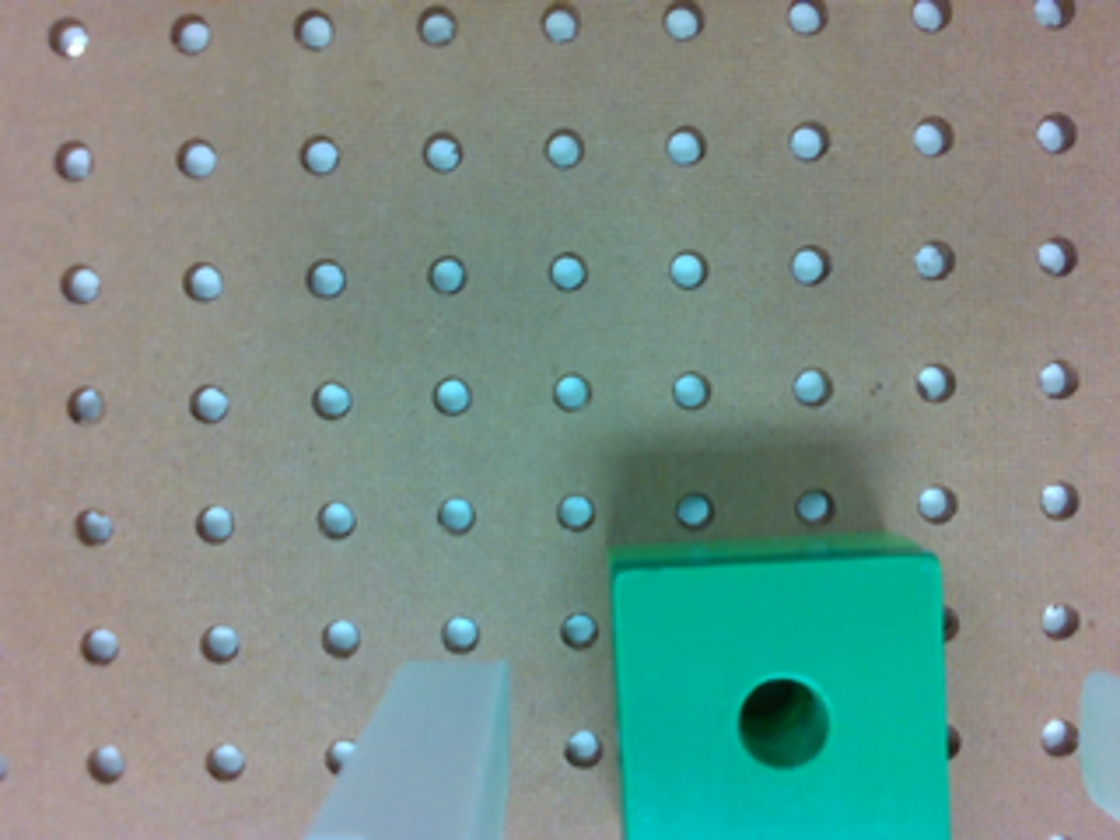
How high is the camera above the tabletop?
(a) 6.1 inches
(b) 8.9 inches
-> b
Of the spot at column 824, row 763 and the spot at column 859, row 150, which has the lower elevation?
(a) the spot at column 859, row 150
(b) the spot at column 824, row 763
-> a
